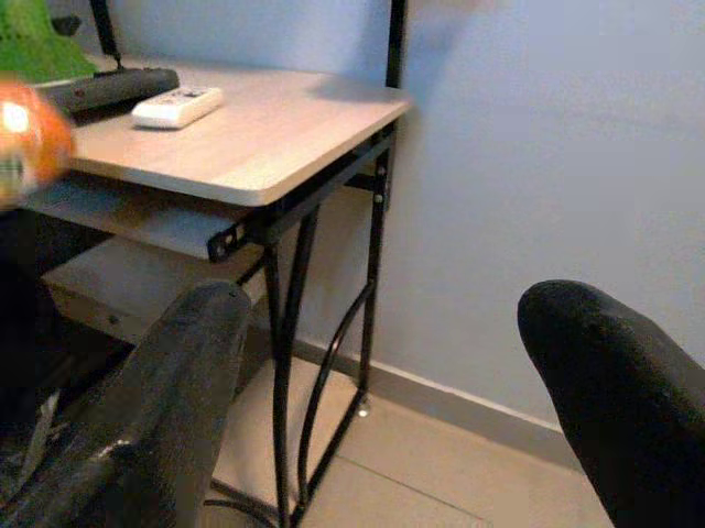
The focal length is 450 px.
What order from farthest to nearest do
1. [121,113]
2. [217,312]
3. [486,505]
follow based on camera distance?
[486,505] → [121,113] → [217,312]

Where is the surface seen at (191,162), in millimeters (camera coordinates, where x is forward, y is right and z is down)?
(372, -135, -81)

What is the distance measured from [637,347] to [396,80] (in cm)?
65.4

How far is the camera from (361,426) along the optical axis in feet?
3.323

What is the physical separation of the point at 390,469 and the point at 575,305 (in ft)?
3.071

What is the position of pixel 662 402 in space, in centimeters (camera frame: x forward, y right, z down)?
(6.2, 4.4, 2.0)

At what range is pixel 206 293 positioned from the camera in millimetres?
88

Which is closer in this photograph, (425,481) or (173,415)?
(173,415)

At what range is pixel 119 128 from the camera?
44.6 centimetres

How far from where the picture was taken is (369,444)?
0.968 meters

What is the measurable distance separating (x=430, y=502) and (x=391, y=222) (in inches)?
21.38

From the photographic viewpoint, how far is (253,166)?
1.210 ft

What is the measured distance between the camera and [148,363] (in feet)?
0.214

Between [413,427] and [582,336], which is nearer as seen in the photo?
[582,336]

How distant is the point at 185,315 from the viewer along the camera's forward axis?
3.09 inches

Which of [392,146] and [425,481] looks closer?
[392,146]

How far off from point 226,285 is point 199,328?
0.018 m

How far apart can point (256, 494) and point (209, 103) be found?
67.2 centimetres

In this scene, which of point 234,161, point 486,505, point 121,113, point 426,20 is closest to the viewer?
point 234,161

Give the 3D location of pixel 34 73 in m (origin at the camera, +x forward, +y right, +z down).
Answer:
(0.543, -0.388, -0.228)

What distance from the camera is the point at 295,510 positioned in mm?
776

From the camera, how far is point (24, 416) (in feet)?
1.660

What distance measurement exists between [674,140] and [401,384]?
68.8cm
